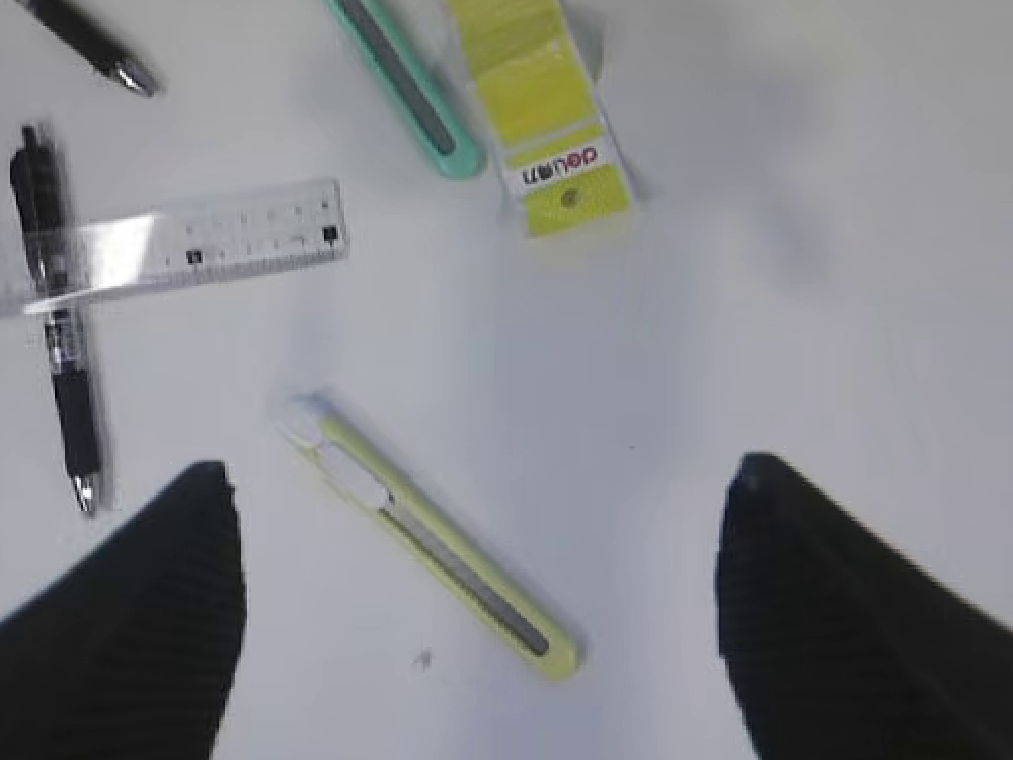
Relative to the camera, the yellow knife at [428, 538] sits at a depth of 33.2 centimeters.
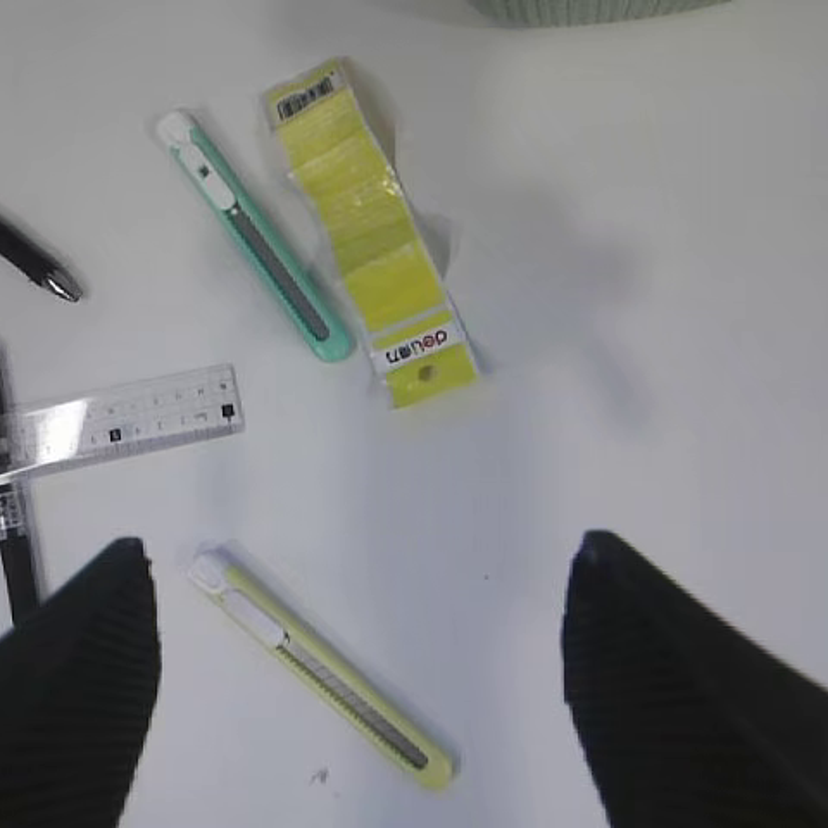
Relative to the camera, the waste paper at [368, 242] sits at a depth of 33.7 centimeters.
